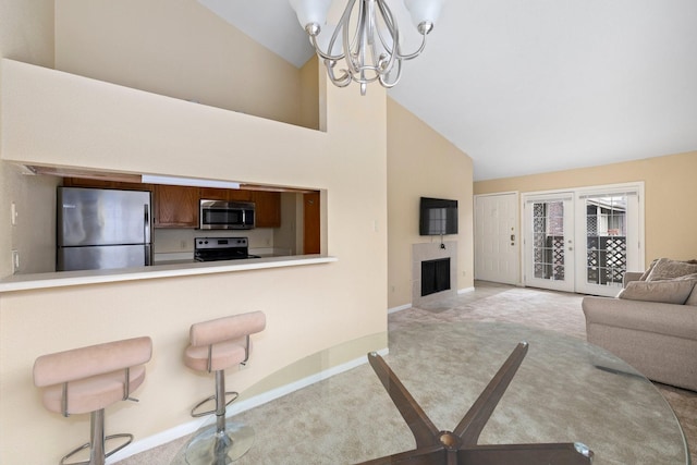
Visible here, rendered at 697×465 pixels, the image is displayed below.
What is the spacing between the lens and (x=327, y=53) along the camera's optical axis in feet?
5.31

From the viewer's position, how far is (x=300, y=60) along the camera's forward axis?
3.53 meters

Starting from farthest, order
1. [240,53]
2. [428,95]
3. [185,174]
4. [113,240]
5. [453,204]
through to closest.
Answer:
1. [453,204]
2. [428,95]
3. [240,53]
4. [113,240]
5. [185,174]

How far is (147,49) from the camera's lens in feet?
8.95

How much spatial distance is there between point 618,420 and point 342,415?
1399 millimetres

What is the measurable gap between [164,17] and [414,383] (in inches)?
150

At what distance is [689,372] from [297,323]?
10.0ft

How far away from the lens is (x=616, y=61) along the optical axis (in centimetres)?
307

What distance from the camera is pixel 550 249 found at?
235 inches

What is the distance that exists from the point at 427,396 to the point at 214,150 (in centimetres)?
212

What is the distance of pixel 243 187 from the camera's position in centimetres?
240

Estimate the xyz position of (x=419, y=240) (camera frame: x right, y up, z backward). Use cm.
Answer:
(120, -13, -504)

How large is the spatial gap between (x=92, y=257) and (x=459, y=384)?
3.04m

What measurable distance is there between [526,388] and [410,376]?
0.70 m

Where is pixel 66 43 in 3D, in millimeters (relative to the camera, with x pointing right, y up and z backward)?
(-2225, 1498, -2363)

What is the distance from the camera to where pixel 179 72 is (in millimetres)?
2889

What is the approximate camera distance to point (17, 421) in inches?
60.2

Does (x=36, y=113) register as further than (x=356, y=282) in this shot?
No

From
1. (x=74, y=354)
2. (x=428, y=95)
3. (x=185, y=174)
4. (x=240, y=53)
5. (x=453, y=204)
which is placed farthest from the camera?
(x=453, y=204)

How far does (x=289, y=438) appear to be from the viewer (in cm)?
158

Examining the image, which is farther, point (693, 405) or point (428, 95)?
point (428, 95)

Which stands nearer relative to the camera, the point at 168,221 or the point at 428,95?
the point at 168,221

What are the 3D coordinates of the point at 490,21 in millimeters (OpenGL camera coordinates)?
(1378, 2049, -2900)
